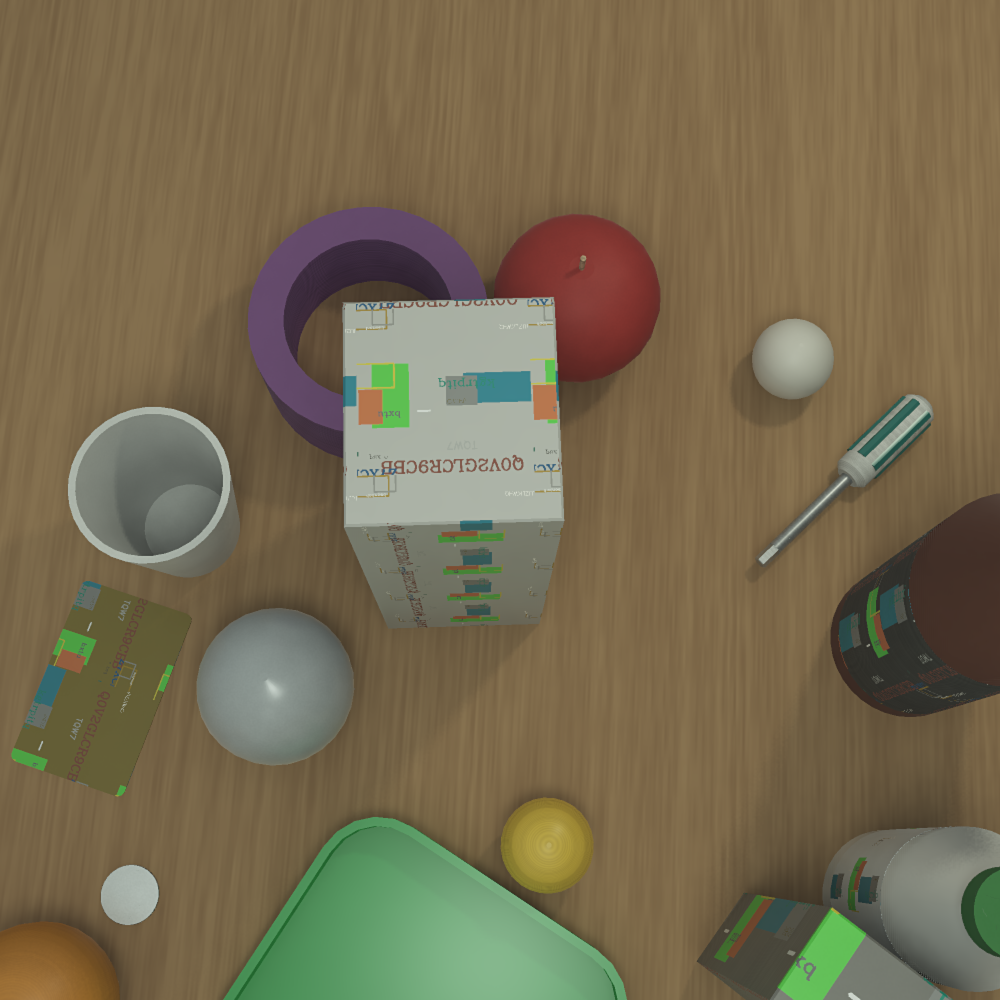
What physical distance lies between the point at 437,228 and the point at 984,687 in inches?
12.08

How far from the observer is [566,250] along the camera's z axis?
61.0 centimetres

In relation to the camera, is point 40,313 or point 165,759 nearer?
point 165,759

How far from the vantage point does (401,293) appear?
679 millimetres

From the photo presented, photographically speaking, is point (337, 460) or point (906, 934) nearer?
point (906, 934)

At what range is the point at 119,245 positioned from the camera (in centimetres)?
68.3

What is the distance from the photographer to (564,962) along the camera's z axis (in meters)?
0.602

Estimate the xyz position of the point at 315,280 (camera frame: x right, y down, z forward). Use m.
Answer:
(-0.086, -0.102, 0.651)

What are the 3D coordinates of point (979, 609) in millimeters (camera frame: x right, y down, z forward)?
(165, 38, 481)

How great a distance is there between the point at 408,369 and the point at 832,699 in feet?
0.950

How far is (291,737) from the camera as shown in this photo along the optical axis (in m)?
0.573

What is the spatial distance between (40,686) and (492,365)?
301mm

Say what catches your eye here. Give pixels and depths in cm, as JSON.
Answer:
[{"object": "box", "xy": [453, 457], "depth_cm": 44.2}, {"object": "cup", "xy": [156, 492], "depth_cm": 64.4}]

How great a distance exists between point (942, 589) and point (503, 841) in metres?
0.215

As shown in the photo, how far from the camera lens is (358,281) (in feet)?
2.224

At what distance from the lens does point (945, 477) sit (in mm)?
659

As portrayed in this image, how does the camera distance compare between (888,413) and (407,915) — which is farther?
(888,413)

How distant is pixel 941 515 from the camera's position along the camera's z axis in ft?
2.148
